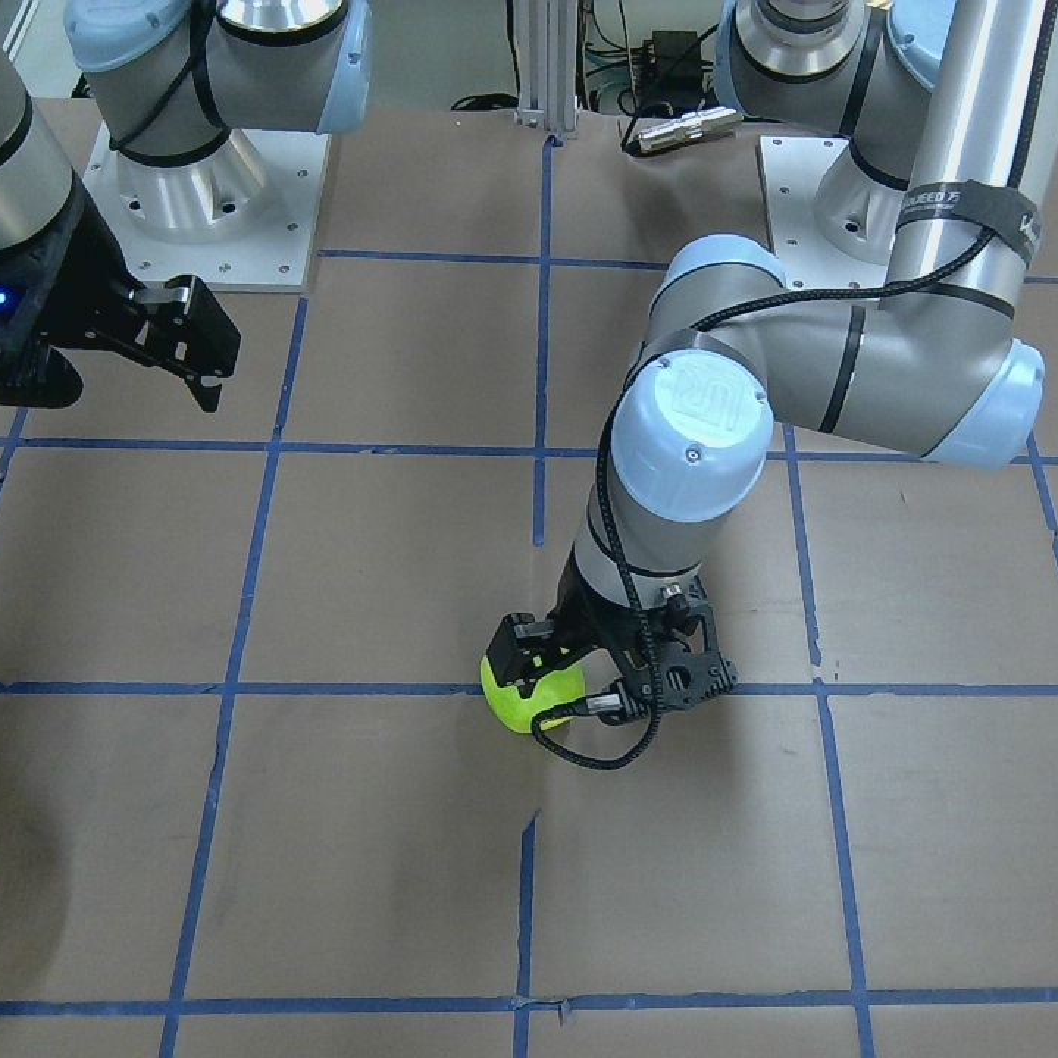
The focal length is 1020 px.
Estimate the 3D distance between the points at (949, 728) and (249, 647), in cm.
59.2
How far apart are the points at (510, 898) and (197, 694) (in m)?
0.307
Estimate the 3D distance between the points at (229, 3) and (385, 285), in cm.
28.6
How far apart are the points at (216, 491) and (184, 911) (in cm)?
36.9
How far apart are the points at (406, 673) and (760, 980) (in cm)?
36.7
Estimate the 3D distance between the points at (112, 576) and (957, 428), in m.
0.712
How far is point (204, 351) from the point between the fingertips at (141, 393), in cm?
9.6
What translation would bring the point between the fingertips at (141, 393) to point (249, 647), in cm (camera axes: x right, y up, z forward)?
-1.6, -18.2, 22.9
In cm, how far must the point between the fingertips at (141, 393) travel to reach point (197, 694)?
30.3
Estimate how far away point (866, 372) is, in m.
0.560
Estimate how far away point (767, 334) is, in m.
0.562
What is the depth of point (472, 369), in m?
1.019
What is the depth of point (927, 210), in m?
0.563
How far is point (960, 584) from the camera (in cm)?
92.2
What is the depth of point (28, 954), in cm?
73.7
